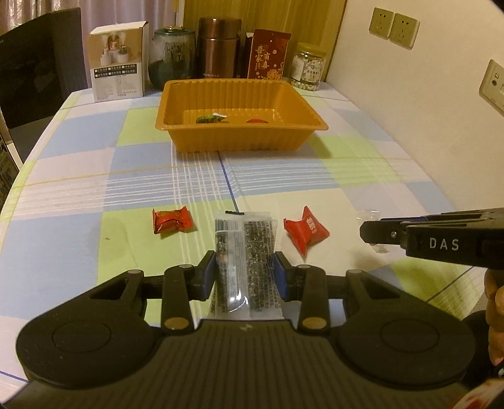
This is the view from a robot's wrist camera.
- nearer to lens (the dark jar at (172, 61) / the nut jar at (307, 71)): the dark jar
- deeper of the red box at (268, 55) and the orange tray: the red box
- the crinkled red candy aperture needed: 1.0 in
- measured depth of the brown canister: 19.6 in
